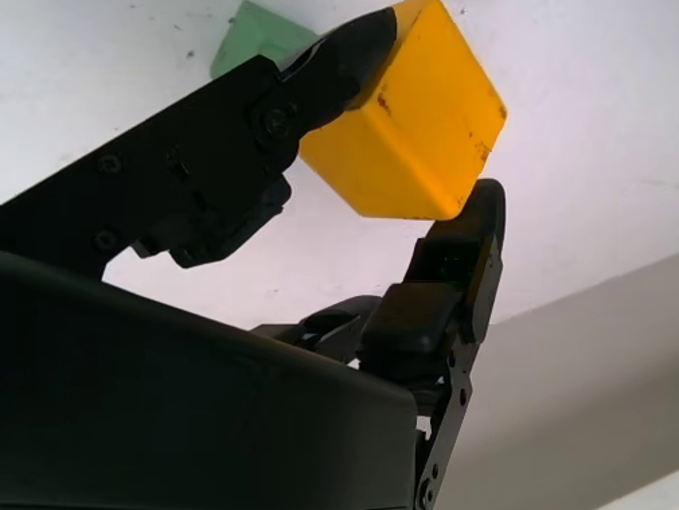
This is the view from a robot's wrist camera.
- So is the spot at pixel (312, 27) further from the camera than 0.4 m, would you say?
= Nope.
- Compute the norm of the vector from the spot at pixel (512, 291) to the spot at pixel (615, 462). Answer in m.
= 0.260
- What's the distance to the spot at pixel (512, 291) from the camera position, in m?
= 0.649
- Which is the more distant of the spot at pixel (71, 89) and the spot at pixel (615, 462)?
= spot at pixel (615, 462)
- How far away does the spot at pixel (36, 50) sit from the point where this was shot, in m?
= 0.279
